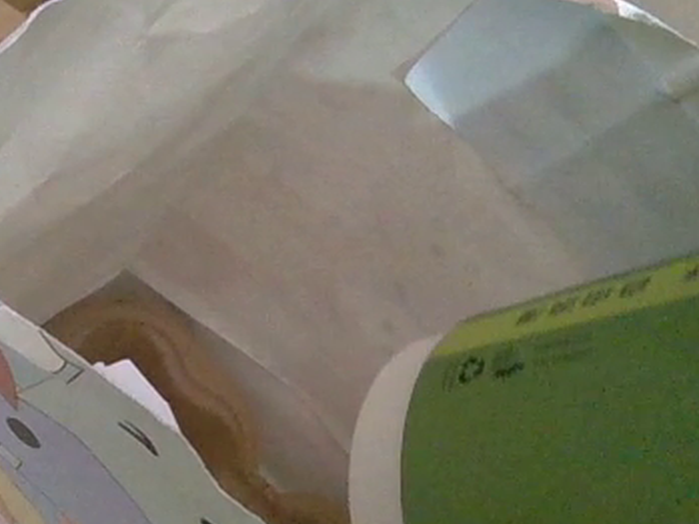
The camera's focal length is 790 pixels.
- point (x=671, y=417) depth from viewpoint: 10 centimetres
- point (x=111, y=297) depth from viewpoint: 30 centimetres
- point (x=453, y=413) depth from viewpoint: 12 centimetres
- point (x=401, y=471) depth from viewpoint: 13 centimetres
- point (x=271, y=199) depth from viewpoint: 23 centimetres
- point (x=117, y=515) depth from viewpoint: 12 centimetres
